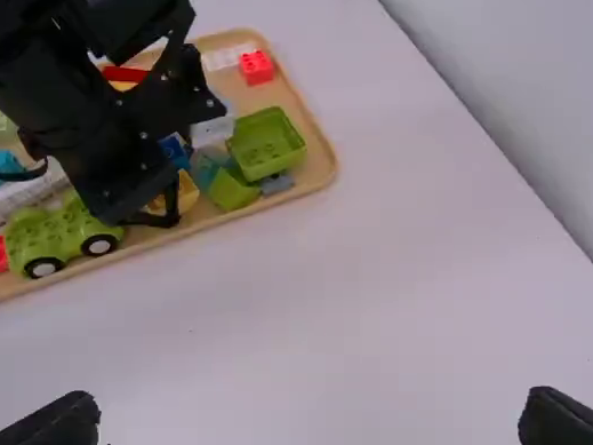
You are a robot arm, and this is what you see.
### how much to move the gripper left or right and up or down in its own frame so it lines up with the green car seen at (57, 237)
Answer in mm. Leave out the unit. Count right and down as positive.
[-216, 83]

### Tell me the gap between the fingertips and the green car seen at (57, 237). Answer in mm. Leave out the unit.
360

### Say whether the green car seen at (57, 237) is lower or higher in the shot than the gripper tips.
higher

